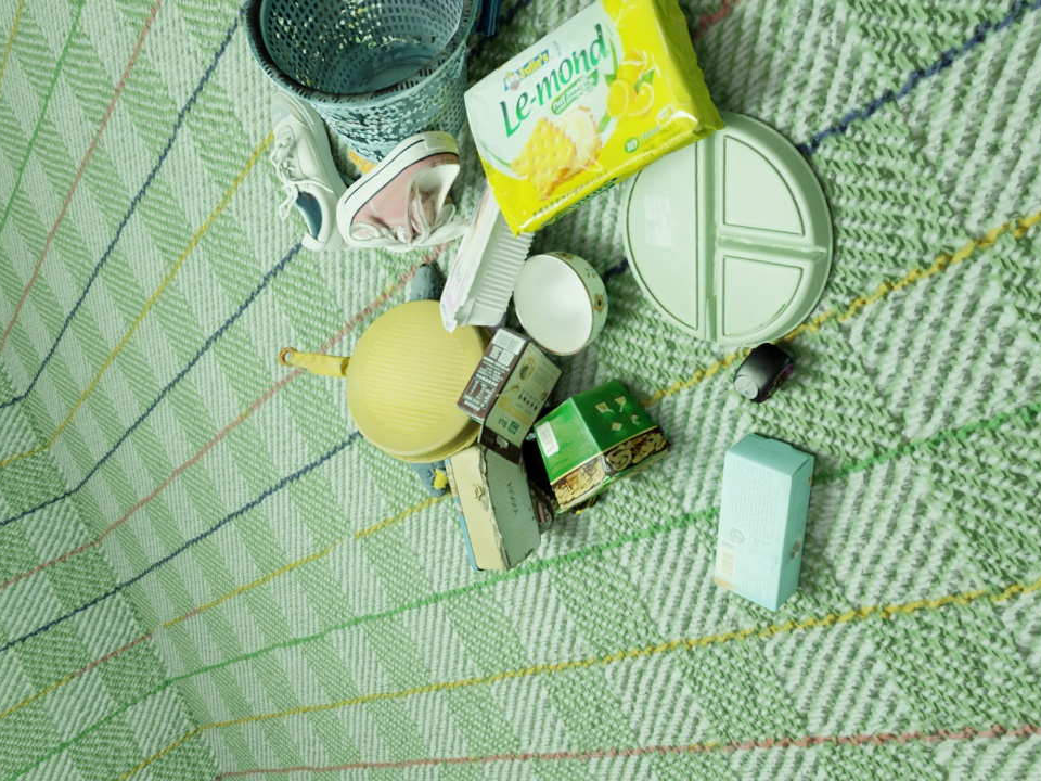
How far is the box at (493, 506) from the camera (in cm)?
122.3
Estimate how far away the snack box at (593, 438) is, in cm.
110.7
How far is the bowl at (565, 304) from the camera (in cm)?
108.6
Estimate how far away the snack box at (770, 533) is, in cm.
101.9
